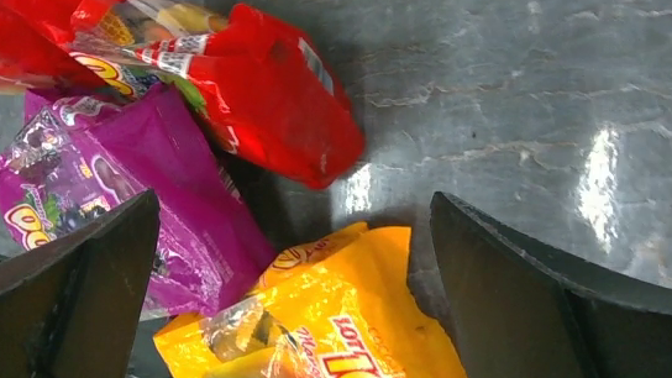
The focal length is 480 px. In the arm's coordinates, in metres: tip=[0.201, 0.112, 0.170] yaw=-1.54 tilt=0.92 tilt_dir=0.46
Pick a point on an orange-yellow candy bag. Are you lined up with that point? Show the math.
Orange-yellow candy bag: pixel (329, 347)
Going straight down, the gripper lands at: (424, 157)
Offset right in the image: about -0.033 m
Offset up in the image: about -0.096 m
Image right, in the arm's axes = (cos(yaw), sin(yaw)) = (cos(-1.54), sin(-1.54)) = (0.031, -1.000)
Image up, in the arm's axes = (-sin(yaw), cos(yaw)) = (1.000, 0.031)
Move = offset right * image right + offset up * image up = -0.033 * (0.031, -1.000) + (-0.096) * (1.000, 0.031) = (-0.097, 0.030) m
Goal = tip + move = (0.201, 0.112) + (-0.097, 0.030) = (0.104, 0.142) m
Length of the move = sqrt((-0.097)^2 + 0.030^2) = 0.102 m
Lined up (within 0.02 m)? 0.102 >= 0.02, so no
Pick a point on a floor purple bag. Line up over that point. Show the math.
Floor purple bag: pixel (59, 147)
Going straight down, the gripper lands at: (424, 157)
Offset right in the image: about -0.182 m
Offset up in the image: about 0.008 m
Image right, in the arm's axes = (cos(yaw), sin(yaw)) = (cos(-1.54), sin(-1.54)) = (0.031, -1.000)
Image up, in the arm's axes = (-sin(yaw), cos(yaw)) = (1.000, 0.031)
Move = offset right * image right + offset up * image up = -0.182 * (0.031, -1.000) + 0.008 * (1.000, 0.031) = (0.002, 0.182) m
Goal = tip + move = (0.201, 0.112) + (0.002, 0.182) = (0.203, 0.294) m
Length of the move = sqrt(0.002^2 + 0.182^2) = 0.182 m
Lined up before moving (within 0.02 m)? 0.182 >= 0.02, so no
